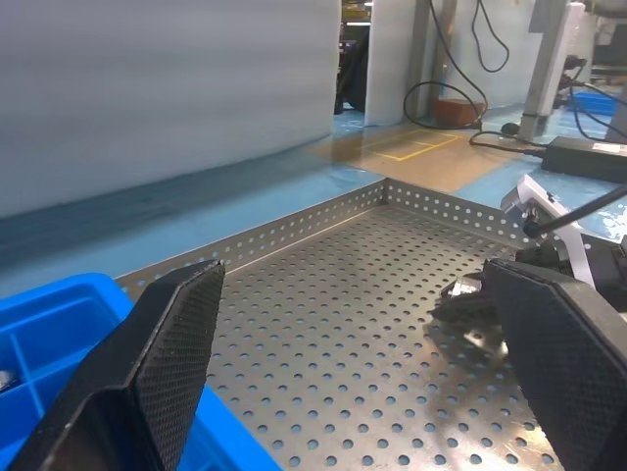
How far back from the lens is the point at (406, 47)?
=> Looks like 102.3 centimeters.
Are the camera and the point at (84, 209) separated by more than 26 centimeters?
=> yep
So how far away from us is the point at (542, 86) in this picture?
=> It's roughly 85.3 centimeters from the lens.
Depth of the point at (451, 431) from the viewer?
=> 23.4 centimeters.
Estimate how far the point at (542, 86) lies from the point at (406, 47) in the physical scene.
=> They're about 36.1 centimeters apart.
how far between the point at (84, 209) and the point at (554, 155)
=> Approximately 82.4 centimeters.
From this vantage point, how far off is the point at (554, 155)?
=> About 73.7 centimeters.
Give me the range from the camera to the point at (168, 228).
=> About 48.4 centimeters from the camera.
